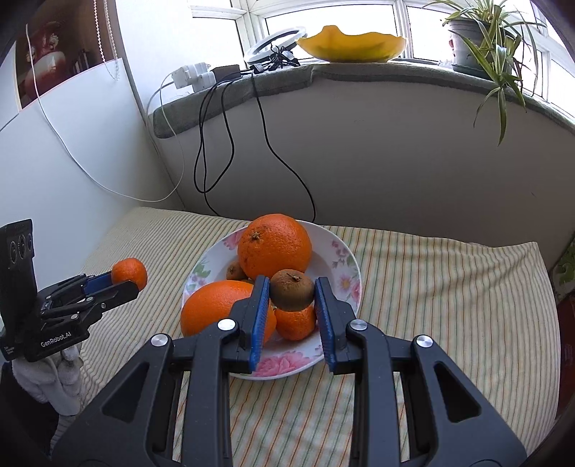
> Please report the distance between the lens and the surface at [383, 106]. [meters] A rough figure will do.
0.28 m or so.
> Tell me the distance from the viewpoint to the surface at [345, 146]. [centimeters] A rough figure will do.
It's 34 cm away.
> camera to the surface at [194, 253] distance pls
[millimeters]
About 297 mm.
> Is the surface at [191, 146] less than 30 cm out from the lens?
no
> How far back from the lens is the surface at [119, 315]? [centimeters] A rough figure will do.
Its depth is about 23 cm.
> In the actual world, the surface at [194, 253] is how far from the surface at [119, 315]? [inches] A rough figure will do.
6 in
